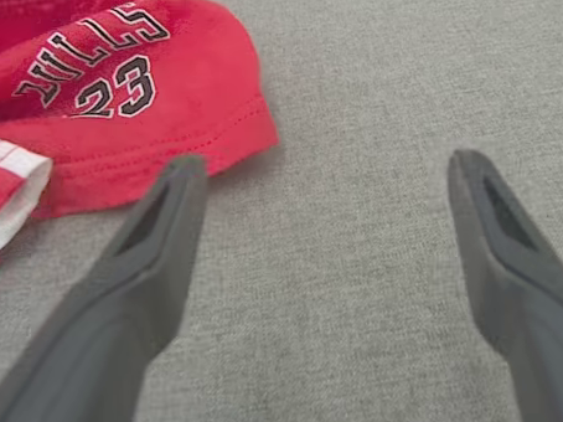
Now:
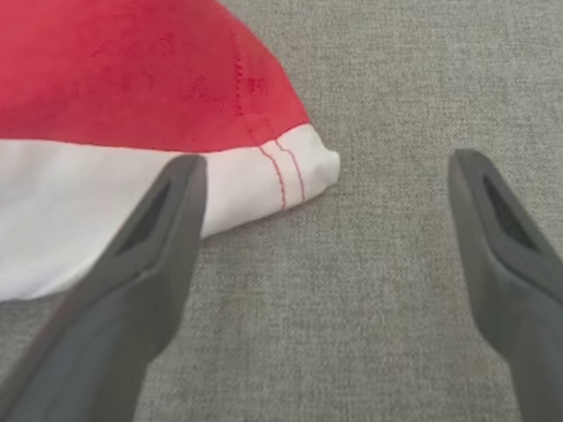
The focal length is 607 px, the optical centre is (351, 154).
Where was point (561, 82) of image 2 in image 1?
[409, 78]
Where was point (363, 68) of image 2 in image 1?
[264, 95]
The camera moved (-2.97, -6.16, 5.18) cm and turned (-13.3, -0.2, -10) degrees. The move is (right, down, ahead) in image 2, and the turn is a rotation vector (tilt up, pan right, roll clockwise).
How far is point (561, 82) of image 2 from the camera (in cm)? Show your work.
In image 1: (409, 78)
Lens distortion: small
Without the rotation = (409, 78) rotated by (13.3, 0.2, 10) degrees = (440, -59)
Parallax in y = -59 - 82 = -141 px
Pixels from centre = -59 - 154 = -213 px
Depth = (focal length * move down - pixels from centre * move ahead) / parallax = (607 * (-6.16) - (-213) * 5.18) / (-141) = (-3739.12 - (-1103.34)) / (-141) = -2635.78 / (-141) = 18.7 cm
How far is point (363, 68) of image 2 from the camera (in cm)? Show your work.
In image 1: (264, 95)
Lens distortion: small
Without the rotation = (264, 95) rotated by (13.3, 0.2, 10) degrees = (286, -68)
Parallax in y = -68 - 68 = -136 px
Pixels from centre = -68 - 154 = -222 px
Depth = (focal length * move down - pixels from centre * move ahead) / parallax = (607 * (-6.16) - (-222) * 5.18) / (-136) = (-3739.12 - (-1149.96)) / (-136) = -2589.16 / (-136) = 19.0 cm
